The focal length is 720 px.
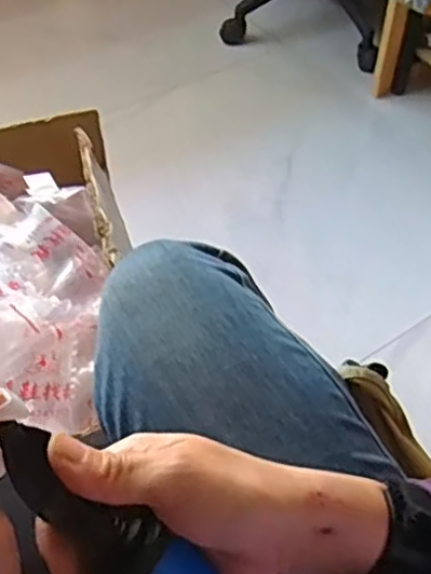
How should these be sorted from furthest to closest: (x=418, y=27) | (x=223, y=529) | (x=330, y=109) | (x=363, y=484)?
(x=330, y=109), (x=418, y=27), (x=363, y=484), (x=223, y=529)

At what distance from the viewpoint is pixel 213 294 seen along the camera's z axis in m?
0.580

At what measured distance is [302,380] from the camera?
555mm

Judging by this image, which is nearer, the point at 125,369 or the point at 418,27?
the point at 125,369

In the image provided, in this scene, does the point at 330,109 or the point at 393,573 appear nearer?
the point at 393,573

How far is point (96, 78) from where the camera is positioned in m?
1.853

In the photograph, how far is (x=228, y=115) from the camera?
1.875 meters

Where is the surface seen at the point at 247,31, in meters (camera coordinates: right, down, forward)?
(0.087, -0.683, 1.879)

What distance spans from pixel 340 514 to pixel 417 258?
154.0 cm

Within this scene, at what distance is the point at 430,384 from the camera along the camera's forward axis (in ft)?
4.170

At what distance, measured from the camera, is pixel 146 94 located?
1.869m

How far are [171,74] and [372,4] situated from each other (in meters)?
0.557

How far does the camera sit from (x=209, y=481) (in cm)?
31.7

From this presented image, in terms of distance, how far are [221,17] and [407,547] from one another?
176.2 cm

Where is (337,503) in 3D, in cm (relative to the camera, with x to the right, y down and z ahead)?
(5.6, 9.9, 34.0)

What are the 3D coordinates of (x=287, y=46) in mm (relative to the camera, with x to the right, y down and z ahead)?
(190, -630, 1845)

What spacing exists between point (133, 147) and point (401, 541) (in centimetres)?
164.6

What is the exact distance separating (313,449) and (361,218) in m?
1.377

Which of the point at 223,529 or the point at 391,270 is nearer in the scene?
the point at 223,529

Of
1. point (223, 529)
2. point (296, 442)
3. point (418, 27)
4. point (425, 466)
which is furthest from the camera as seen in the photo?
point (418, 27)

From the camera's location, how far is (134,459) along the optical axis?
323mm

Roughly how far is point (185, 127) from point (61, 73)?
35.3 centimetres

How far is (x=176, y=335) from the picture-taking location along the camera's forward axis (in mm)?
557
